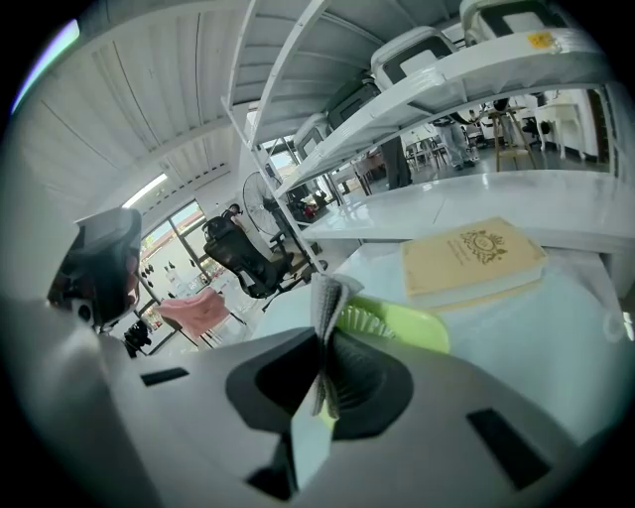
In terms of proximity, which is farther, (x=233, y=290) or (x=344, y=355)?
(x=233, y=290)

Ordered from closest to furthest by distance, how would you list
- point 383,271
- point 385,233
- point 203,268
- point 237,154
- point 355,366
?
point 355,366 → point 383,271 → point 385,233 → point 237,154 → point 203,268

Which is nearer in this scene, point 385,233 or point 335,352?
point 335,352

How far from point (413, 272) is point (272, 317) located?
353 mm

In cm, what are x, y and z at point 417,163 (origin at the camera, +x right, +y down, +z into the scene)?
(249.9, -235.7, 322.1)

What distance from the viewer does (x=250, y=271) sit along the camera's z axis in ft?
4.033

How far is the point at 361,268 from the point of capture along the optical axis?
1.209 feet

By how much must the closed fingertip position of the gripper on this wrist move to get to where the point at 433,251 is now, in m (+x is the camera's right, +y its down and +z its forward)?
(0.198, -0.054, 0.118)

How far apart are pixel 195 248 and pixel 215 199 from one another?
1.387 meters

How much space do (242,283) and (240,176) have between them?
3506 millimetres

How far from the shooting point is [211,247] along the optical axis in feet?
3.493

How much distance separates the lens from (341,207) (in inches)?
50.02

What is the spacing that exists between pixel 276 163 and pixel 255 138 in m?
4.056

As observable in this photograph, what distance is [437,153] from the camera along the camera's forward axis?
8.415 feet

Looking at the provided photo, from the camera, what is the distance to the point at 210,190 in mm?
3116

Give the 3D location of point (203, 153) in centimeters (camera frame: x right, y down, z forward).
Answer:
(-247.9, -205.8, 226.8)

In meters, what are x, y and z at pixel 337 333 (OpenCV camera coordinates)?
(0.009, 0.052, 0.087)

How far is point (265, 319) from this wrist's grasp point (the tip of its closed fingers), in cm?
33.8

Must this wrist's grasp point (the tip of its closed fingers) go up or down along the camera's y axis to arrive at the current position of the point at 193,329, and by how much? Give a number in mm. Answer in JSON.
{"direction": "down", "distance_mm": 837}

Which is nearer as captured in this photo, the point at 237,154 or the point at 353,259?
the point at 353,259

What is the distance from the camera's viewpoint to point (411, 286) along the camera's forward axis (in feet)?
0.637

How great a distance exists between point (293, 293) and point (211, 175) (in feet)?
14.415

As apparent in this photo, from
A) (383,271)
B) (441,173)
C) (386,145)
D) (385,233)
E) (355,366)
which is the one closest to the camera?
(355,366)

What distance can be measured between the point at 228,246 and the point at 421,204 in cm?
130.7

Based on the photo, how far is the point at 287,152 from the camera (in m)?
4.327

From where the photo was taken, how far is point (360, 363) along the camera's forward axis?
6.4 centimetres

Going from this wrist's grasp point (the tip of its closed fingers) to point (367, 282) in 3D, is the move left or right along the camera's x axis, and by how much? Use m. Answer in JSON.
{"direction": "right", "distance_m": 0.105}
